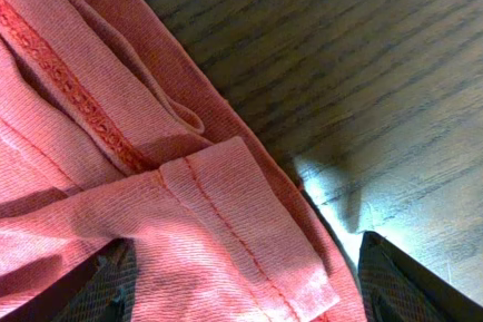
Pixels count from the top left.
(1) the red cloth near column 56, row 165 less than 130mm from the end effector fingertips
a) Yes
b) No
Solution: a
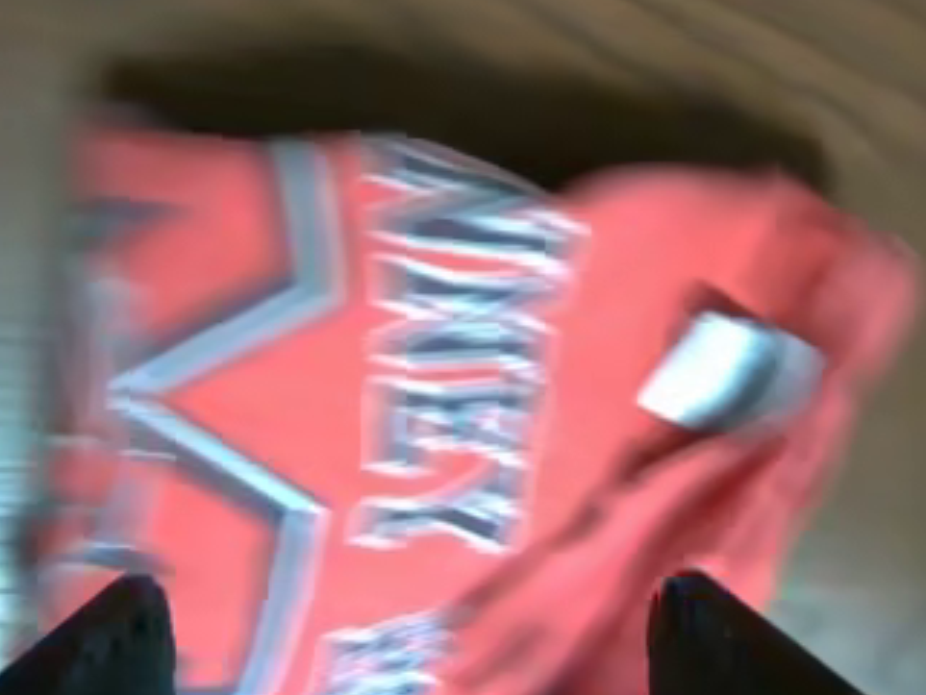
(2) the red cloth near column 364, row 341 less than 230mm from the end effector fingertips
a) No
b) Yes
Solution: b
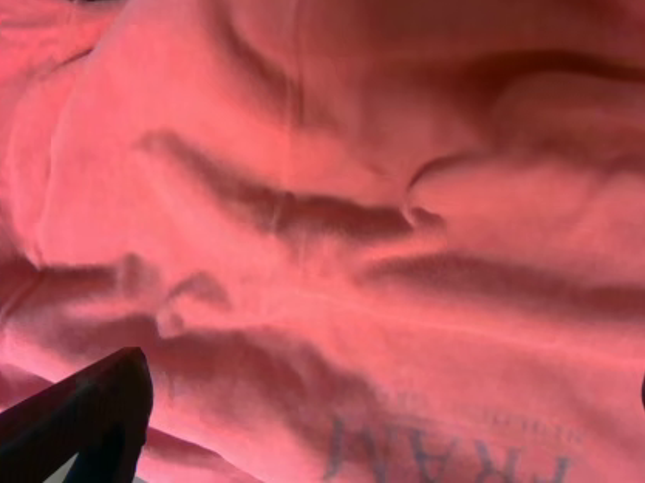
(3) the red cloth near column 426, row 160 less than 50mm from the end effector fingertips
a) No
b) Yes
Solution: a
